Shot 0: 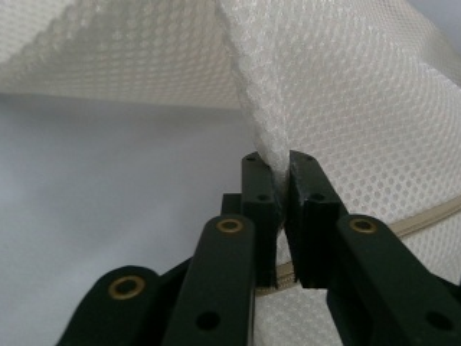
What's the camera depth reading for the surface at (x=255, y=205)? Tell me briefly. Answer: About 0.080 m.
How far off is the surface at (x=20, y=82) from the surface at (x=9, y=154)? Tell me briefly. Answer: About 0.030 m.
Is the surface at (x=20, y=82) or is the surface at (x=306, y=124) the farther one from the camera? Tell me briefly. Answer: The surface at (x=306, y=124) sits farther back.
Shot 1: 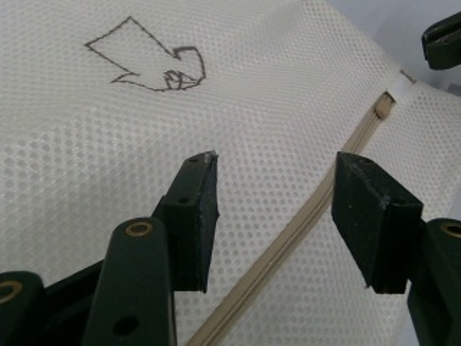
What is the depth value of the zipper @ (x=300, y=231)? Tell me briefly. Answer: The zipper @ (x=300, y=231) sits about 0.173 m away.
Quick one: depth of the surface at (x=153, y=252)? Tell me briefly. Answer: It's 0.067 m away.
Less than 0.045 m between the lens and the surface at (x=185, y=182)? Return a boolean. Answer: false
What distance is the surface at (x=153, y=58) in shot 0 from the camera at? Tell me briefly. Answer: Roughly 0.129 m.
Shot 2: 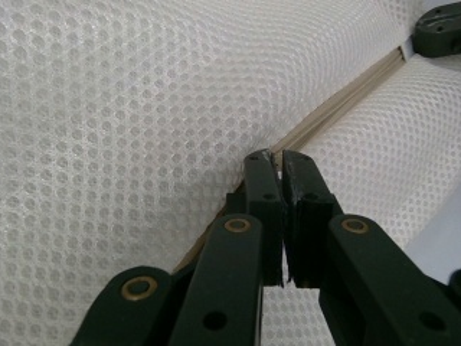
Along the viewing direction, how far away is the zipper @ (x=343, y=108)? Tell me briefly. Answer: The camera is 0.144 m from the zipper @ (x=343, y=108).
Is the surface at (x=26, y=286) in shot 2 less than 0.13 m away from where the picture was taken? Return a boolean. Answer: true
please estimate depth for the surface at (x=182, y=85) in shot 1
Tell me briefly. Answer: Close to 0.189 m.
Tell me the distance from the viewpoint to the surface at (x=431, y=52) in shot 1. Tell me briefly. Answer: The camera is 0.210 m from the surface at (x=431, y=52) in shot 1.
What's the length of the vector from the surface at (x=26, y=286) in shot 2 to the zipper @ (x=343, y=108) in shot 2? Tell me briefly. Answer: Roughly 0.136 m in a straight line.
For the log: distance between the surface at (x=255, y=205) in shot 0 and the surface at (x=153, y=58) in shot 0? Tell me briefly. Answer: roughly 0.083 m
